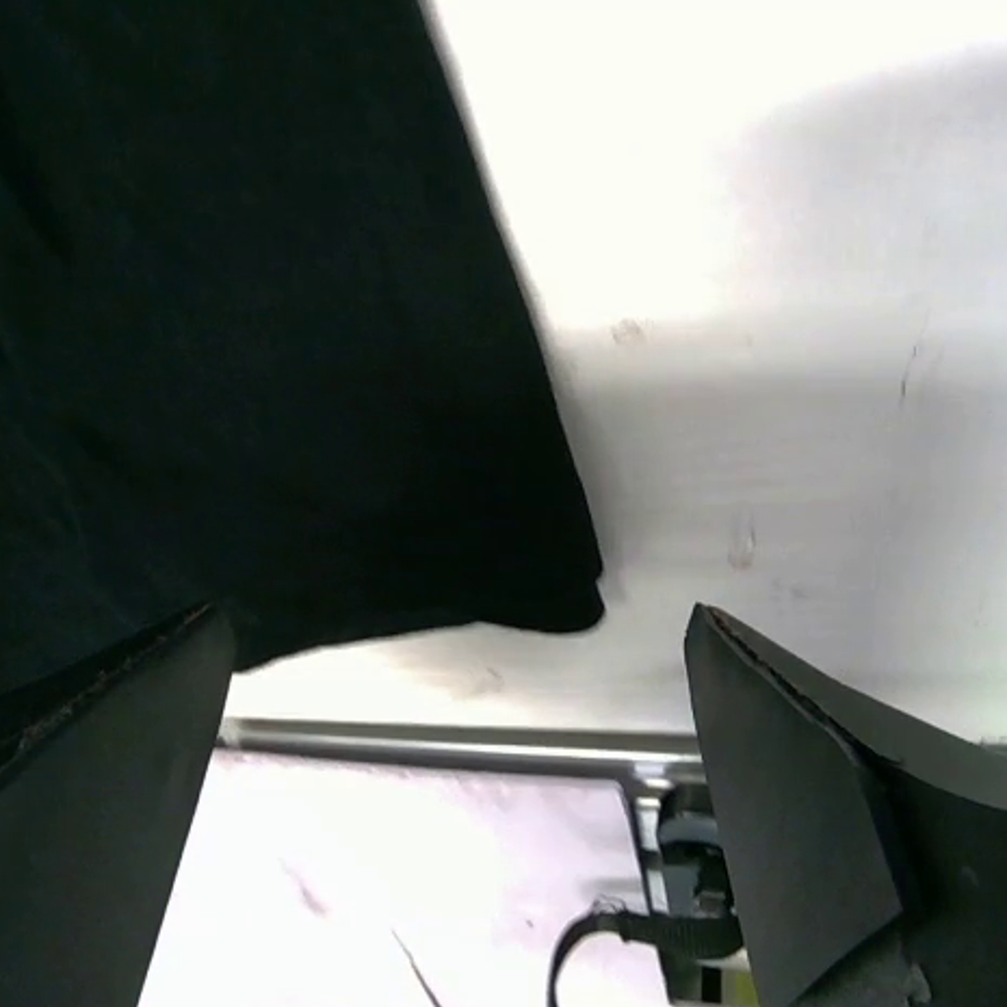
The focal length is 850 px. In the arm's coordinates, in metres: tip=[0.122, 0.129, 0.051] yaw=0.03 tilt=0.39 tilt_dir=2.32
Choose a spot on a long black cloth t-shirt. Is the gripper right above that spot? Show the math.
Long black cloth t-shirt: at (169, 334)
Going straight down, the gripper lands at: (516, 505)
Offset right in the picture ≈ -0.076 m
Offset up in the picture ≈ 0.032 m
Picture right, in the arm's axes = (cos(yaw), sin(yaw)) = (cos(0.03), sin(0.03)) = (1.000, 0.030)
Picture up, in the arm's axes = (-sin(yaw), cos(yaw)) = (-0.030, 1.000)
Move = offset right × picture right + offset up × picture up = -0.076 × (1.000, 0.030) + 0.032 × (-0.030, 1.000) = (-0.077, 0.030) m
New position = tip + move = (0.122, 0.129) + (-0.077, 0.030) = (0.045, 0.159) m
Length of the move = √((-0.077)² + 0.030²) = 0.083 m
Lined up (within 0.02 m)? 0.083 ≥ 0.02, so no
